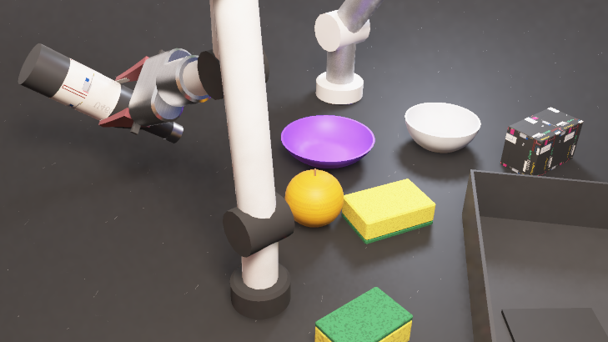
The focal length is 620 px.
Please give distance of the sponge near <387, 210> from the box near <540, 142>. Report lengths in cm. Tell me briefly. Just about 27.3 cm.
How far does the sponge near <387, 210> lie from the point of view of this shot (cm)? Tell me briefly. 81.3 cm from the camera.
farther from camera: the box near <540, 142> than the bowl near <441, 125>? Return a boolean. false
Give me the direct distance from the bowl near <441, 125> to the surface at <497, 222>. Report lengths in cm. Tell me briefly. roughly 25.9 cm
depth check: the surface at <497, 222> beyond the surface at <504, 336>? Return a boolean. true
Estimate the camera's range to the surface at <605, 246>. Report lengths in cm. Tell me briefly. About 80.6 cm from the camera.
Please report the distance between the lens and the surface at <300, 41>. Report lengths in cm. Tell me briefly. It's roughly 141.6 cm from the lens.
